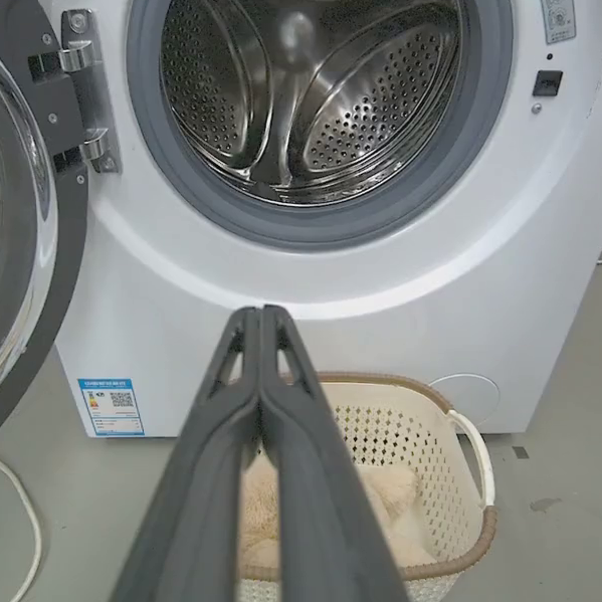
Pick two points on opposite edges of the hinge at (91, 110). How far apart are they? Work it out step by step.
Actual span ≈ 14.1 cm
Edge pixels: (72, 10), (103, 173)
Span in pixels = √((103 - 72)² + (173 - 10)²) = 166 px
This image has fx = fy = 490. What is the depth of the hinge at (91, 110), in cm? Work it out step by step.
Depth = focal length × actual span / span in pixels = 490 × 14.1 / 166 = 41.6 cm
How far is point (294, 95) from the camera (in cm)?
78.5
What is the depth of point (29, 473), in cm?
67.8
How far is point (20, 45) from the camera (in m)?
0.349
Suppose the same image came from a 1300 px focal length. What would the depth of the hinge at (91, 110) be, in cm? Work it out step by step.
Depth = focal length × actual span / span in pixels = 1300 × 14.1 / 166 = 110.4 cm
